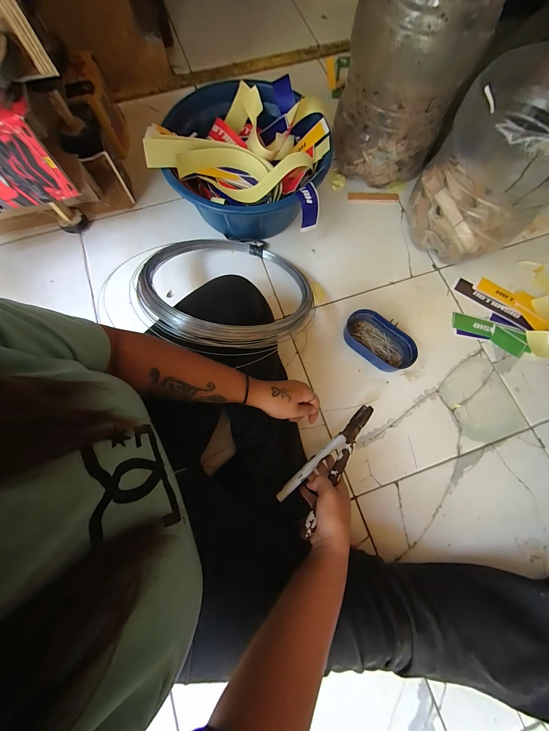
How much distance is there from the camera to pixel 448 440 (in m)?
0.543

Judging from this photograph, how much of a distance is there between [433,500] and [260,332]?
461mm

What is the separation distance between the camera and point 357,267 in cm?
65.1

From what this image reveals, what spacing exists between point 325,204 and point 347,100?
0.198 meters

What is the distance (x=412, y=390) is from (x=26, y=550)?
1.994 feet

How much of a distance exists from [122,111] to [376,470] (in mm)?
1125

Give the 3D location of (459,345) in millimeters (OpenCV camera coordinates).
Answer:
(421, -46, 602)

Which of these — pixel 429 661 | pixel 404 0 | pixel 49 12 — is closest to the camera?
pixel 429 661

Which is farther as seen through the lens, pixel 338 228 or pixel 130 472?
pixel 338 228

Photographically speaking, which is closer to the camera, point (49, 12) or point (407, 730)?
point (407, 730)

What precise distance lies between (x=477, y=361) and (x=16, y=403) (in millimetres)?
746

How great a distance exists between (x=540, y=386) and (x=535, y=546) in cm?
31.4

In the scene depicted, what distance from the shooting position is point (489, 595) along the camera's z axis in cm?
41.4

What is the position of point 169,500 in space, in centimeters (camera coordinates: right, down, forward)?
(-9.1, 11.7, 22.9)

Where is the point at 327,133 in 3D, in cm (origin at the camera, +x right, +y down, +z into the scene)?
(11.2, -49.3, 56.1)

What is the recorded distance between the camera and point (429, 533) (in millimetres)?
493

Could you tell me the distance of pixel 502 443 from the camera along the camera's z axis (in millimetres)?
538

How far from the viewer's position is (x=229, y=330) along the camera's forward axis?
1.402 feet

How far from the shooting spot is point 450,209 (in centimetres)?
53.5

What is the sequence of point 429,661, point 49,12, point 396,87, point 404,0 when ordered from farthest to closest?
point 49,12
point 396,87
point 404,0
point 429,661

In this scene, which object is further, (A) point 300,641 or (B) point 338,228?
(B) point 338,228

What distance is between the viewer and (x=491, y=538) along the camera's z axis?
490 mm

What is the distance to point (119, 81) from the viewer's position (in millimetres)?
741
